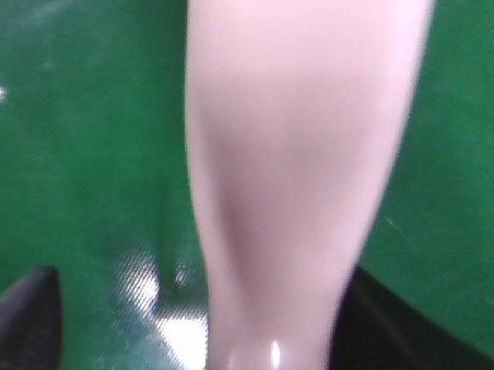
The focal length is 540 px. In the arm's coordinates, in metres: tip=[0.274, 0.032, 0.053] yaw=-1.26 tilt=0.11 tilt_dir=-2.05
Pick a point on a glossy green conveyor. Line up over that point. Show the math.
Glossy green conveyor: pixel (11, 58)
Where the gripper would land: (189, 299)
Error right in the picture ~ -0.045 m
Error up in the picture ~ 0.041 m
Picture right, in the arm's axes = (cos(yaw), sin(yaw)) = (cos(-1.26), sin(-1.26)) = (0.306, -0.952)
Picture up, in the arm's axes = (-sin(yaw), cos(yaw)) = (0.952, 0.306)
Move = error right * picture right + error up * picture up = -0.045 * (0.306, -0.952) + 0.041 * (0.952, 0.306) = (0.025, 0.055) m
Goal = tip + move = (0.274, 0.032) + (0.025, 0.055) = (0.299, 0.087) m
Length of the move = sqrt(0.025**2 + 0.055**2) = 0.060 m
Lined up already (within 0.02 m)? 0.060 >= 0.02, so no
